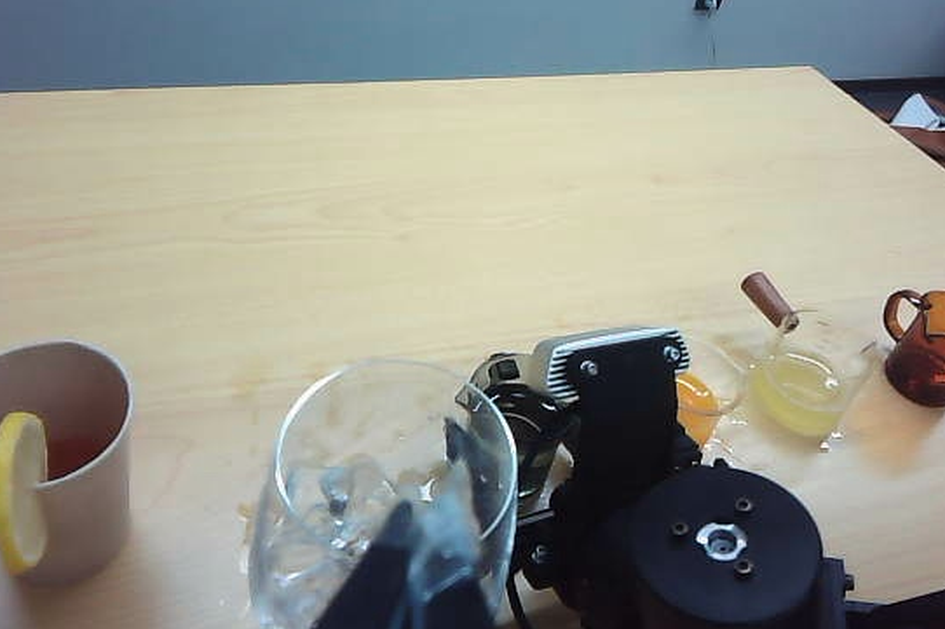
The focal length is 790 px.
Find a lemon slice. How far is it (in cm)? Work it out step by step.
Location: (16, 467)
Edges: (17, 412), (17, 574)
Apparent span = 574 - 412 = 162 px
Physical span ~ 5.6 cm
Depth = focal length * physical span / apparent span = 790 * 5.6 / 162 = 27.3 cm
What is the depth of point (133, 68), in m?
1.711
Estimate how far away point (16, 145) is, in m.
0.594
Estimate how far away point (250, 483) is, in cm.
41.3
